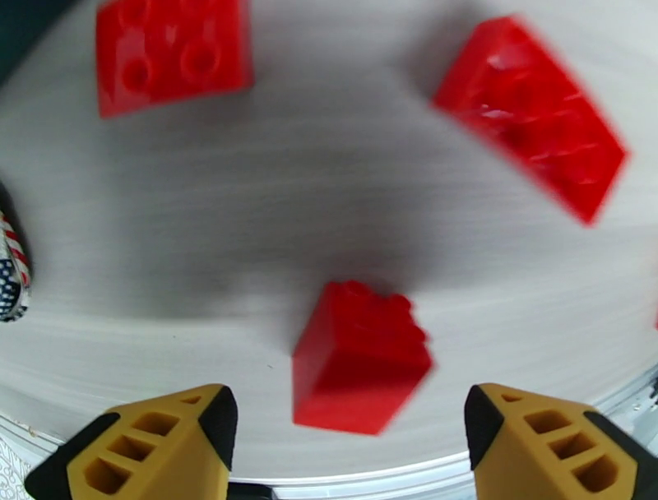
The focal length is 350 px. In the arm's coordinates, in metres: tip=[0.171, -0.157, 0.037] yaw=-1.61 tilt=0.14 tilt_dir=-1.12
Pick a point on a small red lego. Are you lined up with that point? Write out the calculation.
Small red lego: pixel (358, 370)
Going straight down, the gripper lands at: (347, 404)
Gap right in the picture ≈ 0.002 m
Gap up in the picture ≈ 0.014 m
Picture right, in the arm's axes = (cos(yaw), sin(yaw)) = (cos(-1.61), sin(-1.61)) = (-0.039, -0.999)
Picture up, in the arm's axes = (-sin(yaw), cos(yaw)) = (0.999, -0.039)
Move = gap right × picture right + gap up × picture up = 0.002 × (-0.039, -0.999) + 0.014 × (0.999, -0.039) = (0.014, -0.003) m
Target = tip + move = (0.171, -0.157) + (0.014, -0.003) = (0.185, -0.160) m
Distance to move = √(0.014² + (-0.003)²) = 0.014 m
Lined up (within 0.02 m)? 0.014 < 0.02, so yes
